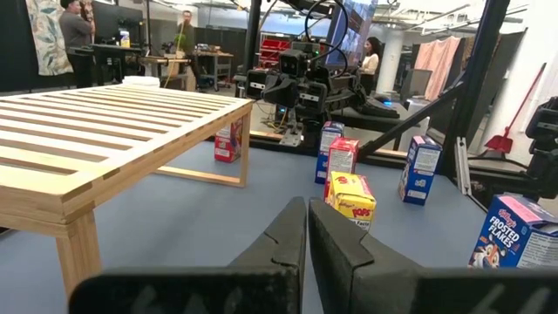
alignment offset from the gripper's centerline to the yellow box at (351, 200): right: 2.3 in, down: 3.0 in
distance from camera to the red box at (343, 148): 17.5 in
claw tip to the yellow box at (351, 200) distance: 7.0 in
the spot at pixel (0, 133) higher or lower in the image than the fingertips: higher
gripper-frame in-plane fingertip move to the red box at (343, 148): right: 3.4 in, down: 3.1 in
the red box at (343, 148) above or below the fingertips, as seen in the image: above
